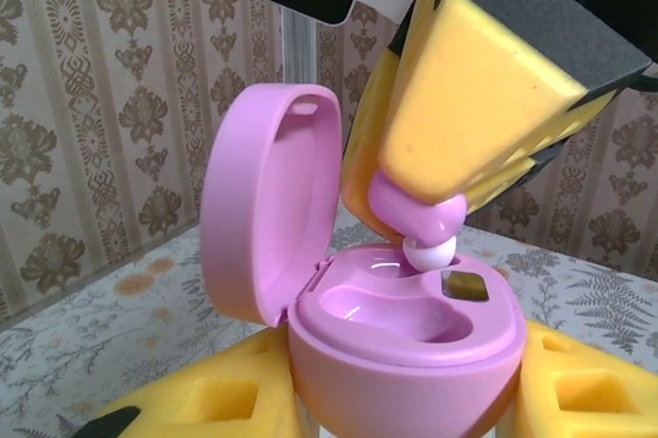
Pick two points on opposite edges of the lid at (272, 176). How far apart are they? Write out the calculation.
Physical span ≈ 3.6 cm
Opposite edges: (252, 320), (286, 84)
Span in pixels = √((286 - 252)² + (320 - 84)²) = 238 px
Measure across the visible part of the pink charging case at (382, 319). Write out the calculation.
Physical span ≈ 5.5 cm
Opposite edges: (217, 140), (486, 431)
Span in pixels = √((486 - 217)² + (431 - 140)²) = 396 px
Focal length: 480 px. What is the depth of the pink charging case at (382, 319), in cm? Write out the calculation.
Depth = focal length × physical span / span in pixels = 480 × 5.5 / 396 = 6.7 cm
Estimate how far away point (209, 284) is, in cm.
6.7
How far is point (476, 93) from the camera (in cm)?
9.1
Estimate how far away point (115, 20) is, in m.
0.533
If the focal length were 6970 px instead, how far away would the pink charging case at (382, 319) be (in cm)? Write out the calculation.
Depth = focal length × physical span / span in pixels = 6970 × 5.5 / 396 = 96.8 cm
